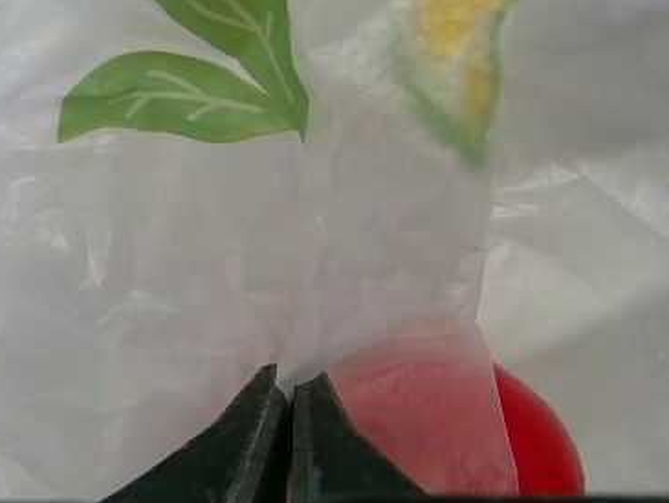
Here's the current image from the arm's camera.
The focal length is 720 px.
The distance from the camera to the spot at (68, 162) is 23.3 centimeters.
The spot at (178, 89) lies at a distance from the spot at (103, 87) of about 2.4 centimeters.
Measured from the camera, the spot at (178, 89) is 24.0 centimeters away.
